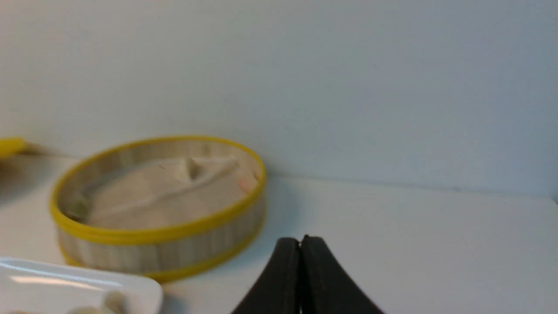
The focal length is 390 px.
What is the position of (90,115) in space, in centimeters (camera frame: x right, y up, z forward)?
(-33.1, 8.2, 67.0)

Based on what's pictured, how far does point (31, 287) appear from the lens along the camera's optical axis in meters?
0.432

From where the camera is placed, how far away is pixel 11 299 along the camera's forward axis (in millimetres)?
417

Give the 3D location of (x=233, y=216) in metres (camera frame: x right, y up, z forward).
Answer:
(-0.059, -0.058, 0.439)

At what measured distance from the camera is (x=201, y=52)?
57.8 cm

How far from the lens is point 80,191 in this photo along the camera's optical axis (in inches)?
20.44

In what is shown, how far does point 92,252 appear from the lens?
0.427 meters

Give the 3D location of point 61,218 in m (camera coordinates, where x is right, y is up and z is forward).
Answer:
(-0.245, -0.059, 0.432)

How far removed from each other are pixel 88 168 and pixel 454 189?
52.7 centimetres

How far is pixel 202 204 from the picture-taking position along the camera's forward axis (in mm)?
543

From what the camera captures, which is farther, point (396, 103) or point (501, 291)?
point (396, 103)

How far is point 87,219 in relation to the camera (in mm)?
494

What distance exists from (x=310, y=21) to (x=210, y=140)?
0.232 m

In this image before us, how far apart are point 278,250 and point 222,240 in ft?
1.141

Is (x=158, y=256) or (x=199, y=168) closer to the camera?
(x=158, y=256)

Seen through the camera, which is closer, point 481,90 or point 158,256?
point 158,256

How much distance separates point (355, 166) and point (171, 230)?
30.4cm

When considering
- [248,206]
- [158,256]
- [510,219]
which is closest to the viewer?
[158,256]

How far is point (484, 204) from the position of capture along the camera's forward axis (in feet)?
1.890

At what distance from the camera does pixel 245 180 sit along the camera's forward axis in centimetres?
59.0

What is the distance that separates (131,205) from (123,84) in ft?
0.680

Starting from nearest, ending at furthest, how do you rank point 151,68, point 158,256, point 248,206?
point 158,256
point 248,206
point 151,68

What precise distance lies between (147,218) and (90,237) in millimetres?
106
